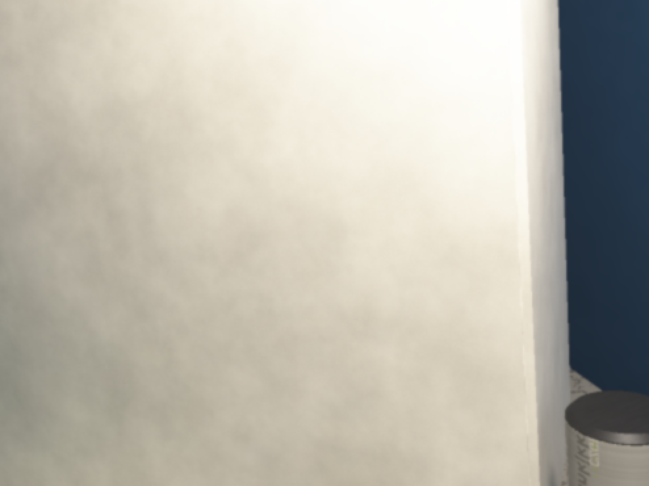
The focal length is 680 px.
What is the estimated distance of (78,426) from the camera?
1.887ft

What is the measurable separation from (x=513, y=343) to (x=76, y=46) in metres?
0.359

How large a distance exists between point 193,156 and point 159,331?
0.140m

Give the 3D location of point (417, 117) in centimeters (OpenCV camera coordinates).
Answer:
(5.4, -7.4, 40.1)

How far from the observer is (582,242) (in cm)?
102.1

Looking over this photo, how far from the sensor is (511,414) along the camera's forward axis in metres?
0.422

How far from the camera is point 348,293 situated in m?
0.446

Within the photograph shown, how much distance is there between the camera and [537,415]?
42.5cm

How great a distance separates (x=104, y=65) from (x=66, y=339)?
226 millimetres

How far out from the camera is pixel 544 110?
47.7 cm

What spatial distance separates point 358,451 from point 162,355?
0.540ft

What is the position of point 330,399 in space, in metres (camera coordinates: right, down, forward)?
(0.004, 0.108, 0.471)

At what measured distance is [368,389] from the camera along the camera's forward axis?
1.500 feet

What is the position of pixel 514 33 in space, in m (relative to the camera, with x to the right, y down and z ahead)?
(0.103, -0.114, 0.373)

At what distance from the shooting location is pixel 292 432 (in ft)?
1.607

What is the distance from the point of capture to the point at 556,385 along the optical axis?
0.535 metres

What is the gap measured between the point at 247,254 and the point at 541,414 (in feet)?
0.720
